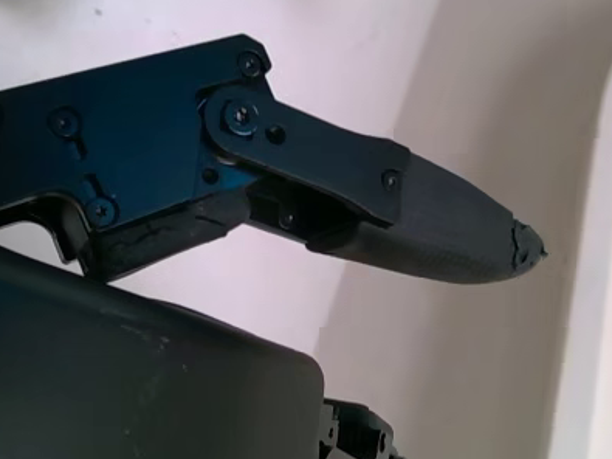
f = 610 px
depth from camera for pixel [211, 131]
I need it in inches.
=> Roughly 3.4 in from the viewpoint.
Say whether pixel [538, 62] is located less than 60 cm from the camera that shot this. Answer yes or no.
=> no
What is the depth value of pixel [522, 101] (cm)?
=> Its depth is about 97.1 cm.
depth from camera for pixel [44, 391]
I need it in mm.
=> The depth is 60 mm.
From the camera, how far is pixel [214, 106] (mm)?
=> It's 87 mm away.
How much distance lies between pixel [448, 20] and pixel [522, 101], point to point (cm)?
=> Looks like 18.0 cm.
